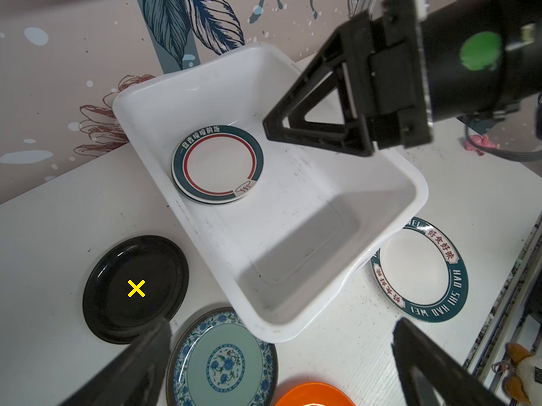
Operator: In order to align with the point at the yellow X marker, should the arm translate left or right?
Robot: left
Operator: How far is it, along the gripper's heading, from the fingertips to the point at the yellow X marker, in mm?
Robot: approximately 208 millimeters
